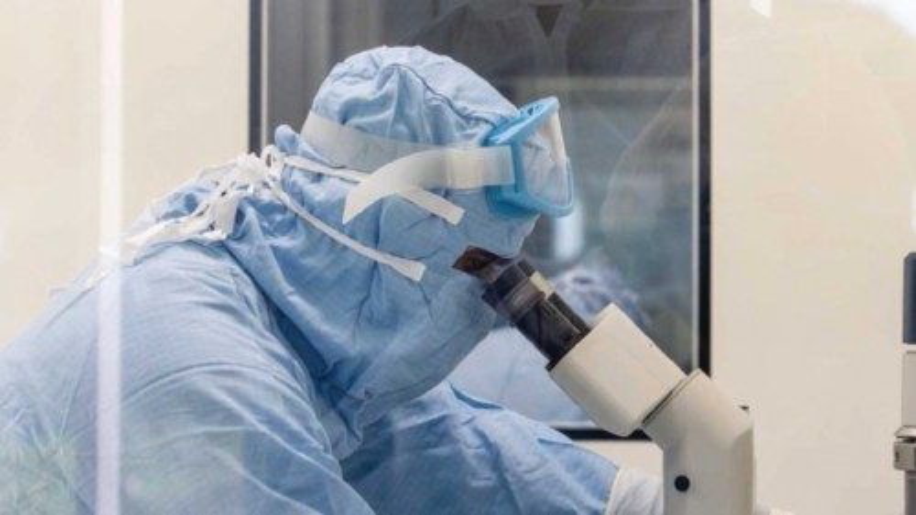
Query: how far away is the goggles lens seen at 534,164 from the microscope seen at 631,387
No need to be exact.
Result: approximately 0.2 m
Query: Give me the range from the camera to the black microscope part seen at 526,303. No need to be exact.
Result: approximately 1.6 m
